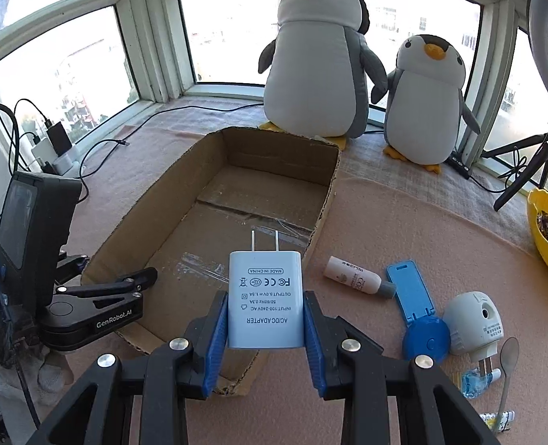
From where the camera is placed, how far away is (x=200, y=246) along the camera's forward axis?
255 mm

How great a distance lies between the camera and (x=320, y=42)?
0.275 metres

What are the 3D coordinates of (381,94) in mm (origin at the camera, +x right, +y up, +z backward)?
(169, 200, -324)

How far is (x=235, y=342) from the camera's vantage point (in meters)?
0.094

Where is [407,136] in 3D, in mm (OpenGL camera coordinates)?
(201, 131, -320)

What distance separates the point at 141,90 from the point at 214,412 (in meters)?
0.705

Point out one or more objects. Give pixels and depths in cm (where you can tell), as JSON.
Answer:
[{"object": "round blue case", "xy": [425, 342], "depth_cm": 16.3}, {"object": "small white bottle", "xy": [355, 278], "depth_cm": 21.0}, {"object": "yellow fruit dish", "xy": [540, 240]}, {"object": "spoon", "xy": [507, 376]}, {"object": "lighter", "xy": [507, 418]}, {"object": "blue stand", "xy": [413, 296], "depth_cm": 20.6}]

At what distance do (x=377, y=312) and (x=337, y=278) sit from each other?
51mm

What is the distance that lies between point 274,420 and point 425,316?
154 mm

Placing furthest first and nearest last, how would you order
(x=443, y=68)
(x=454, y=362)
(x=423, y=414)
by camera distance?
1. (x=443, y=68)
2. (x=454, y=362)
3. (x=423, y=414)

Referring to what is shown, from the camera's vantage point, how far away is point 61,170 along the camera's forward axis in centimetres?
34.1

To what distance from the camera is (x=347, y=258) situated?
0.800 ft

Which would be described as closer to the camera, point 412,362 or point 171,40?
point 412,362

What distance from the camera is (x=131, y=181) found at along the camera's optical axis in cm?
34.8

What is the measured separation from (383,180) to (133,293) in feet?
1.070

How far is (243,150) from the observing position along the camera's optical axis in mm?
324

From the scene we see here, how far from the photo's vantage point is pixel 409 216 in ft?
0.909

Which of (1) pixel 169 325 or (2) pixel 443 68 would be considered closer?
(1) pixel 169 325
